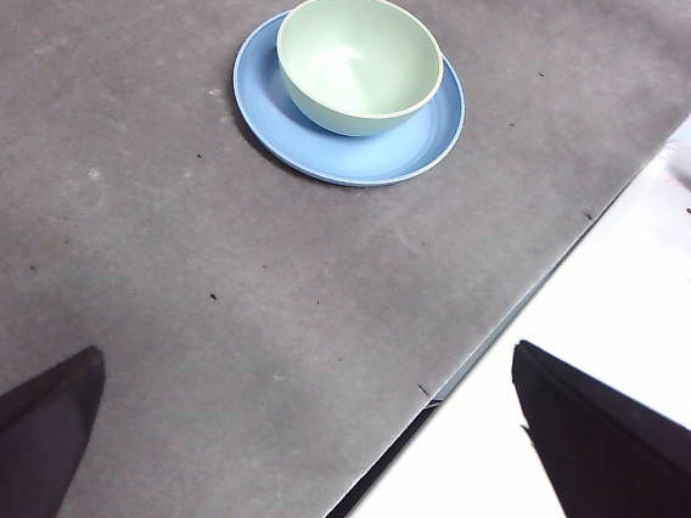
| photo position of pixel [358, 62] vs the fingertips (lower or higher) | Higher. |
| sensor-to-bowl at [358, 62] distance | 20.2 in. |
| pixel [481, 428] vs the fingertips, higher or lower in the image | Lower. |
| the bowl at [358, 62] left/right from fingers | 1.7 in to the right. |
